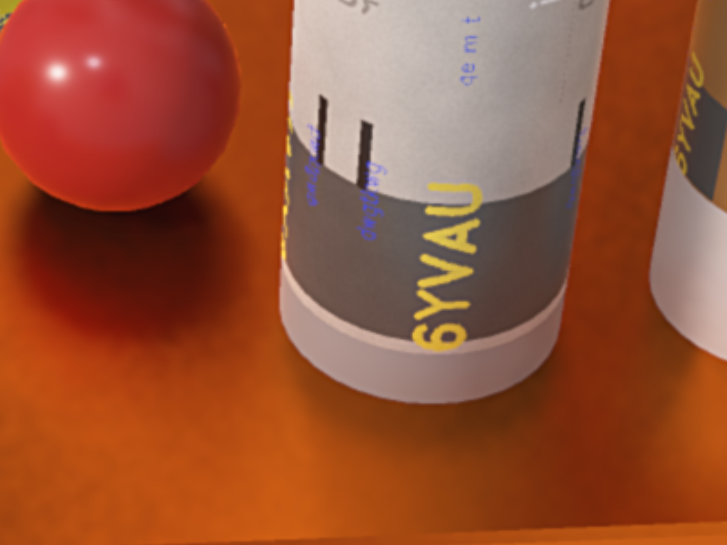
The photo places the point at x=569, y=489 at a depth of 509 millimetres.
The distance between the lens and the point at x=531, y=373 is 536 millimetres.
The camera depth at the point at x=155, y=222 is 569 millimetres.
